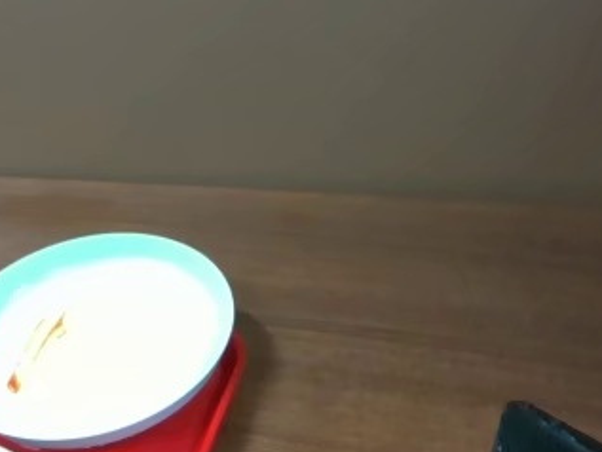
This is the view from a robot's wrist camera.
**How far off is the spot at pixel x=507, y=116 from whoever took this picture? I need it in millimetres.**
~594 millimetres

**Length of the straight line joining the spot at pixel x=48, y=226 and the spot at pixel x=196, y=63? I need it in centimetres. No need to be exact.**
~22 centimetres

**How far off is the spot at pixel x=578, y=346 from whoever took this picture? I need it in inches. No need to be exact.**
~17 inches

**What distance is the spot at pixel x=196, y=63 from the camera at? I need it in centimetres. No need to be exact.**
~59 centimetres

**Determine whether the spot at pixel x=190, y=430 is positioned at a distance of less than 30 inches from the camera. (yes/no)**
yes

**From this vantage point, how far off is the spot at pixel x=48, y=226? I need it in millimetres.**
~560 millimetres

